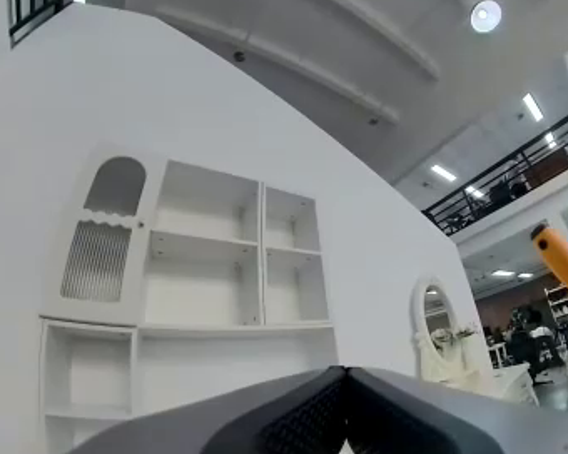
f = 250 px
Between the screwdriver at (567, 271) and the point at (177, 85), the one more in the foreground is the screwdriver at (567, 271).
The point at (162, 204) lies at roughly 1.12 m from the camera.
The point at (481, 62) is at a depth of 3.47 m.
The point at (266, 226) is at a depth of 1.30 m.
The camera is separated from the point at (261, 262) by 0.93 m.
